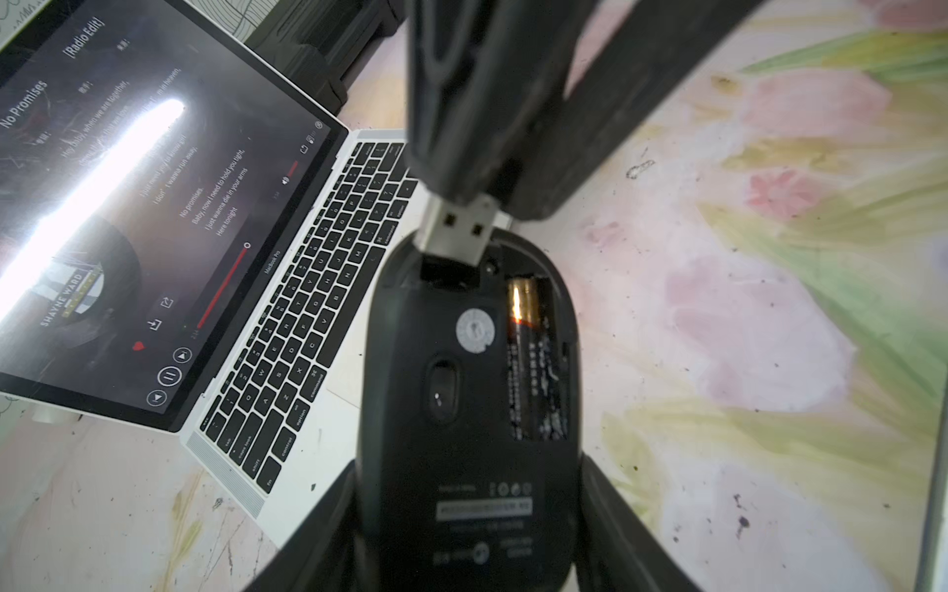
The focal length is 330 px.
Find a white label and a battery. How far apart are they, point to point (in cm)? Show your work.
White label: pixel (515, 506), depth: about 7.6 cm
Battery: pixel (525, 323), depth: about 9.2 cm
Gap across the image: about 3.8 cm
Depth gap = 9.2 - 7.6 = 1.6 cm
Total distance = sqrt(gap across the image^2 + depth gap^2) = sqrt(3.8^2 + 1.6^2) = 4.1 cm
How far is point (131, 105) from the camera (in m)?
0.26
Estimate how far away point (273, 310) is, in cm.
28.6
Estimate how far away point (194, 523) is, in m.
0.24
